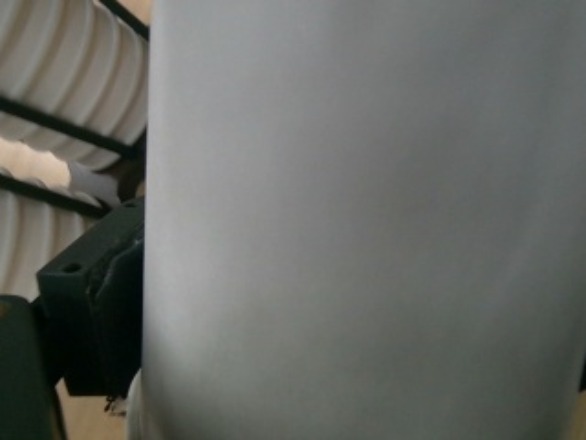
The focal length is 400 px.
Prompt: how far is it the spot at pixel <6, 261> to the spot at pixel <99, 352>
(in metres) Round it. Number only.
Response: 0.13

Prompt: Between the spot at pixel <55, 65> and the spot at pixel <134, 330>, what's the distance? (in metres) Round it. Number only.
Response: 0.16

Prompt: Which of these two is further from the camera: the spot at pixel <134, 330>, the spot at pixel <55, 65>?
Response: spot at pixel <55, 65>

Prompt: Between the spot at pixel <17, 138> and the spot at pixel <70, 63>, how far is it? (in metres) Round it. Number only.
Response: 0.05

Prompt: Please determine whether the spot at pixel <99, 352> is closer to the camera than the spot at pixel <70, 63>.
Response: yep

